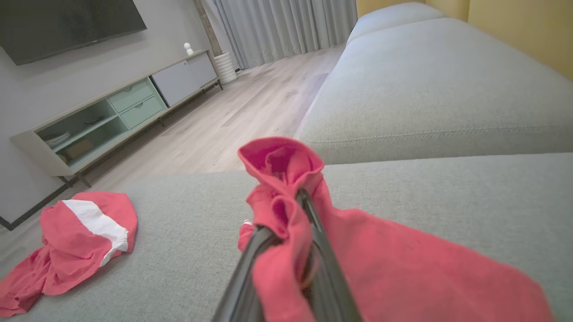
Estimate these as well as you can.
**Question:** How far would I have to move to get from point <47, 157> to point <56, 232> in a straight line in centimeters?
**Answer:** 166.9

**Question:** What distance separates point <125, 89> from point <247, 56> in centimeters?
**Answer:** 223.7

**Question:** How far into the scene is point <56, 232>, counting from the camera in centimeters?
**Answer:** 32.5

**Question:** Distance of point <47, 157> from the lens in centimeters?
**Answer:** 140.8

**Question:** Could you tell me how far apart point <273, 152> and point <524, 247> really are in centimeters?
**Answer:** 21.3

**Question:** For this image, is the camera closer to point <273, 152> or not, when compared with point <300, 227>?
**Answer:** no

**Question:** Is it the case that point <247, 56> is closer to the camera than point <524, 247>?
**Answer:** no

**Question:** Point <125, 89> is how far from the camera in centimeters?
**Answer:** 177.7

